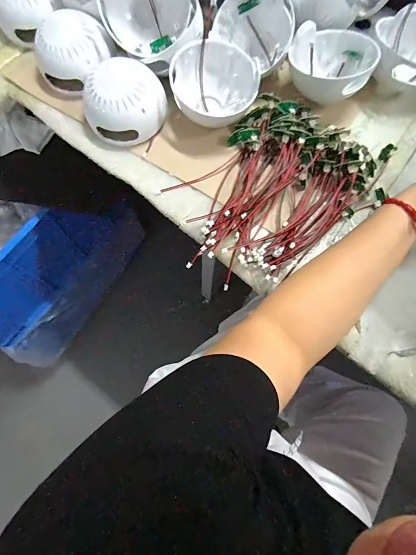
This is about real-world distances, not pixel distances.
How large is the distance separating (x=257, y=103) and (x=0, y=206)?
27.78 inches

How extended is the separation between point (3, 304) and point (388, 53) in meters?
0.84

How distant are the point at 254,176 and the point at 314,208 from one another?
0.09 meters

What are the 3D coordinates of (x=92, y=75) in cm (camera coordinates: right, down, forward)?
(-14.9, -25.9, 41.1)

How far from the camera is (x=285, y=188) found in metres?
0.43

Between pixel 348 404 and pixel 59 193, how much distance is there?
0.79 metres

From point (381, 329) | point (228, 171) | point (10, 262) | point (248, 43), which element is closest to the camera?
point (381, 329)

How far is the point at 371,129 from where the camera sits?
1.544ft

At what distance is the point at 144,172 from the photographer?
0.44m

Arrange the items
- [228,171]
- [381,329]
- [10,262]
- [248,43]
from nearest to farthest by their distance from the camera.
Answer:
[381,329], [228,171], [248,43], [10,262]

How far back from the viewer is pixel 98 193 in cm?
76.7

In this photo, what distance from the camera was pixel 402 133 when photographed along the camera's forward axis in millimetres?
477

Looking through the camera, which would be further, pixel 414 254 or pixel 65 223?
pixel 65 223

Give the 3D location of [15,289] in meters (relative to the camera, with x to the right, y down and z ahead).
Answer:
(-0.434, 0.026, 0.724)

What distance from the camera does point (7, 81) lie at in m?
0.47

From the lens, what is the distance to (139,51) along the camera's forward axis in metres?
0.44

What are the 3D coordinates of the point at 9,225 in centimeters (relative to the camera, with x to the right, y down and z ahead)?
(-49.7, -13.1, 80.2)

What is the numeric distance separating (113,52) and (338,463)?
0.78 m

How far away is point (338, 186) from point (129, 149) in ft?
0.96

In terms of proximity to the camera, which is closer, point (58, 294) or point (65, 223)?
point (65, 223)

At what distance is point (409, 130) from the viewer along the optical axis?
0.48 meters

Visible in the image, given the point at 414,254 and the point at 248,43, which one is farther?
the point at 248,43

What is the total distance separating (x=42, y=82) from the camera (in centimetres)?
47.3
